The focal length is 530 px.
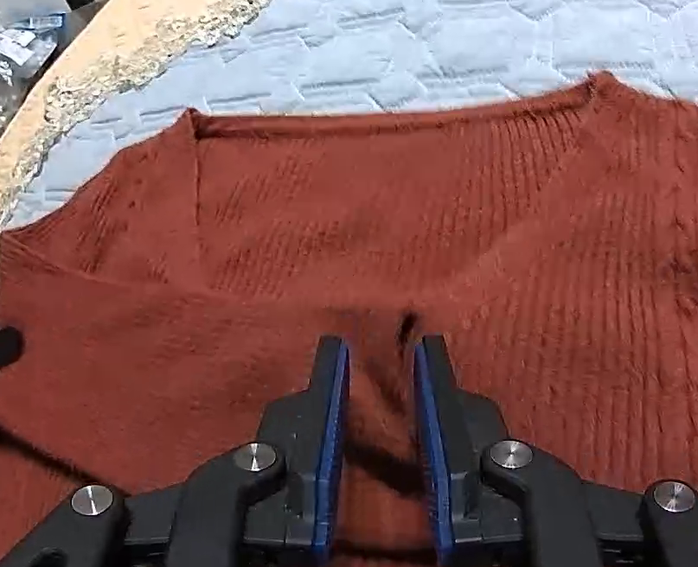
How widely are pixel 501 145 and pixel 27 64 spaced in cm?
52.5

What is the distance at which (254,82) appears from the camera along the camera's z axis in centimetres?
27.3

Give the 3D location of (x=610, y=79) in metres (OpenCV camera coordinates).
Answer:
(0.090, -0.069, 0.158)

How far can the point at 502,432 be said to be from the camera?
0.282 feet

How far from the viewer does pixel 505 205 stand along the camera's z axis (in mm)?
164

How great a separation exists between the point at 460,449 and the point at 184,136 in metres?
0.213

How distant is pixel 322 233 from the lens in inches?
7.53

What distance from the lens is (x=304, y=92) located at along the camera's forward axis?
0.819 feet

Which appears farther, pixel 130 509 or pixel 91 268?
pixel 91 268

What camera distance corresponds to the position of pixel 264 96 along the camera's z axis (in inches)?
10.33

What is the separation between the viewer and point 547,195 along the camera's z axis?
154 millimetres

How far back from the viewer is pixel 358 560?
4.95 inches

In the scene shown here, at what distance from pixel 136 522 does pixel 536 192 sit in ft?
0.475

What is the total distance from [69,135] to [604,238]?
1.180 feet

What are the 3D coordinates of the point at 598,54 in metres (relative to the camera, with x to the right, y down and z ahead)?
(0.105, -0.094, 0.190)

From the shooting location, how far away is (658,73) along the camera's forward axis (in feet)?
0.568

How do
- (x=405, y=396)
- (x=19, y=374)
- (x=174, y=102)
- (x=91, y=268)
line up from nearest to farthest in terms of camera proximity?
(x=405, y=396), (x=19, y=374), (x=91, y=268), (x=174, y=102)

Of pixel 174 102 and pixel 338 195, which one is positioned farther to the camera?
pixel 174 102

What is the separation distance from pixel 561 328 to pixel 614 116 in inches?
3.04

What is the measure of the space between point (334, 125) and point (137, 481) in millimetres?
157

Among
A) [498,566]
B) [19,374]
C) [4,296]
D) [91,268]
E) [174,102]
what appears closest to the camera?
[498,566]

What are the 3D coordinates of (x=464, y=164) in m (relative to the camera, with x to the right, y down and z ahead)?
(0.040, -0.041, 0.179)

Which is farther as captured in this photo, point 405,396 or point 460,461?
point 405,396
